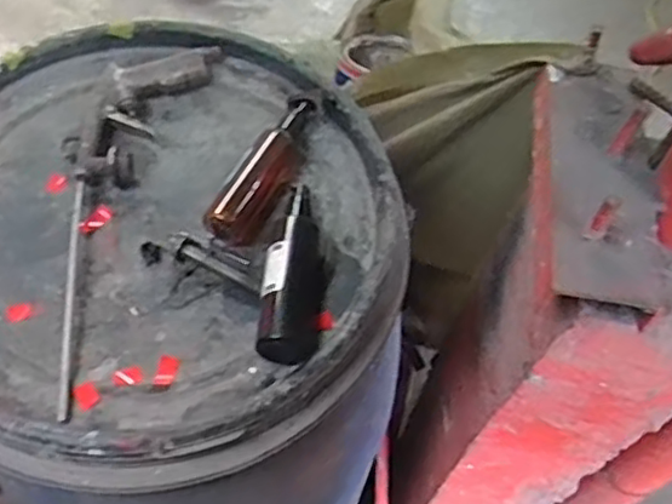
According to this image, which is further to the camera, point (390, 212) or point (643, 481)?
point (643, 481)

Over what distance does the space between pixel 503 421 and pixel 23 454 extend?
0.42 m

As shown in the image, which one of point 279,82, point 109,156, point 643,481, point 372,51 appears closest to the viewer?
point 109,156

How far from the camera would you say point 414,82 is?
0.82 m

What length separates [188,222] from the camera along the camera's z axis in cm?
59.5

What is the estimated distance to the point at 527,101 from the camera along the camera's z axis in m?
0.68

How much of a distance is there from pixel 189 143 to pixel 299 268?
0.19 metres

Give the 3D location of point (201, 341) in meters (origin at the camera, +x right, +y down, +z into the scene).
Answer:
(-0.099, 0.065, 0.541)

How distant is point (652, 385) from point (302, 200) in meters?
0.32

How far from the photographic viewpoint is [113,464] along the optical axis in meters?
0.48

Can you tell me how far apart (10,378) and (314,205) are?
26.5cm

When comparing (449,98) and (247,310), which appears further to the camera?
(449,98)

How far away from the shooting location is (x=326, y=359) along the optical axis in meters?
0.52

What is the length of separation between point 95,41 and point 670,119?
497mm

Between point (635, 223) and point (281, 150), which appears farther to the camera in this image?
point (281, 150)

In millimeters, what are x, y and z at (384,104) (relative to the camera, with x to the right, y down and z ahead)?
(53, -163, 823)

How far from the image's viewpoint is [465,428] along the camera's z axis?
80.1 cm

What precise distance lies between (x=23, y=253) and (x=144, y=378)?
150 millimetres

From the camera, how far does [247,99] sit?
2.222 feet

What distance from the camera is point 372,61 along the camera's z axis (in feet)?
4.33

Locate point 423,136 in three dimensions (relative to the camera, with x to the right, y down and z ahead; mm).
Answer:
(95, -126, 812)

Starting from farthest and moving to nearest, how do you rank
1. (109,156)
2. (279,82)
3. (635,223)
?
(279,82)
(109,156)
(635,223)

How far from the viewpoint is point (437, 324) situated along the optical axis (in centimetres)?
108.7
